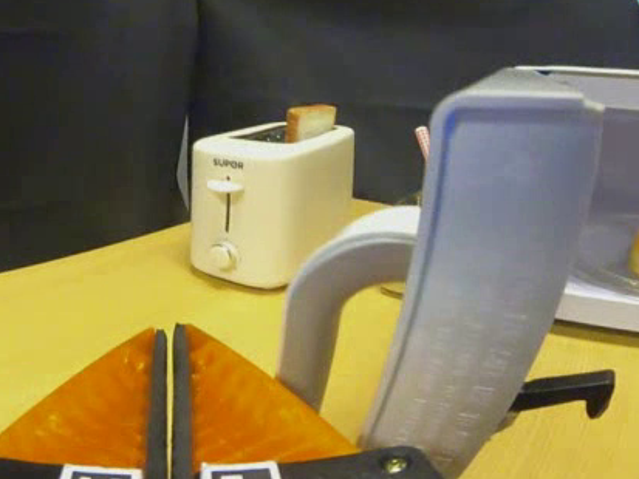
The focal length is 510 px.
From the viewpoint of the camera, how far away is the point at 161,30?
0.84 m

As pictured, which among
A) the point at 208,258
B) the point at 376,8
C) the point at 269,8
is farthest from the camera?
the point at 269,8

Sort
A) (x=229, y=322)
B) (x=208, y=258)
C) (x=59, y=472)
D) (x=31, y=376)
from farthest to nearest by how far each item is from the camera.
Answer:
(x=208, y=258), (x=229, y=322), (x=31, y=376), (x=59, y=472)

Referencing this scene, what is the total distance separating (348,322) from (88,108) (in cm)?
62.0

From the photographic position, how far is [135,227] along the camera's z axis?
93.0 cm

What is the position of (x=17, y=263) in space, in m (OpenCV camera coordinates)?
(-0.495, 0.067, 0.746)

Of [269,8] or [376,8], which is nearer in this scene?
[376,8]

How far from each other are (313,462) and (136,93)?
35.16 inches

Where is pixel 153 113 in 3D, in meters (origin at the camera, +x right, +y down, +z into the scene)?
(-0.307, -0.269, 0.884)

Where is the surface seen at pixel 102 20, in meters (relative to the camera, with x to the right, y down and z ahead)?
(-0.365, -0.432, 0.739)

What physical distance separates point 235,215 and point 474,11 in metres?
0.50

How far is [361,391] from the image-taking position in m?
0.37

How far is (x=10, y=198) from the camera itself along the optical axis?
70.2 centimetres

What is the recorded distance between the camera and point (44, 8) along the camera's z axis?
64.2 cm

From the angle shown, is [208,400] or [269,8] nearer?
[208,400]

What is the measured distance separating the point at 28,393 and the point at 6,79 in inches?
23.62

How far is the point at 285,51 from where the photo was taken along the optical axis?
84.3 cm

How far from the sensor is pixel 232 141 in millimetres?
503

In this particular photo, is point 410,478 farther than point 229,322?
No

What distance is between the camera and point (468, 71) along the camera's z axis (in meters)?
0.70

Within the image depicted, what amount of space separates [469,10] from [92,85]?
2.102ft

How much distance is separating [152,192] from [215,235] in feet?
1.60

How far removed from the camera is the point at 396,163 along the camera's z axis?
813 mm
